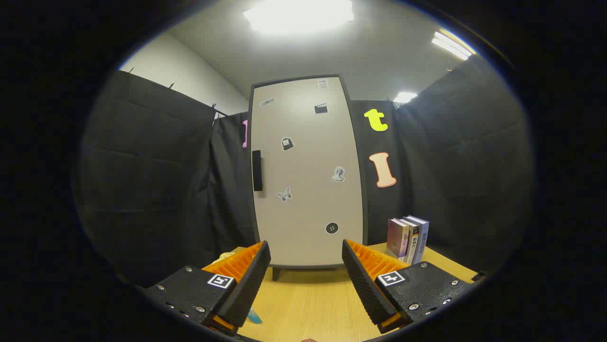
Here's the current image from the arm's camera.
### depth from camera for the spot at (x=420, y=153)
0.894m

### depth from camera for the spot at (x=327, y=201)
0.460m

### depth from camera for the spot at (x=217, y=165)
1.256m

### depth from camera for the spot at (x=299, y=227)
0.466m

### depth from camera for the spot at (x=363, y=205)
0.446m

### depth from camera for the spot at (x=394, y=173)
1.058m

